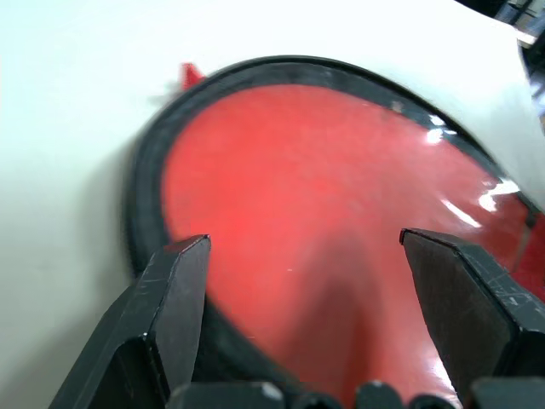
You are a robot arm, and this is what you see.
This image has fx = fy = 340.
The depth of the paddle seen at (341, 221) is 0.14 meters.
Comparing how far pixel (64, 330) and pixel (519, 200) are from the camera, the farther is pixel (519, 200).
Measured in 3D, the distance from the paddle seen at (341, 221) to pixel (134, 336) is 0.10 meters.
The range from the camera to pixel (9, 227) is 0.10 meters.
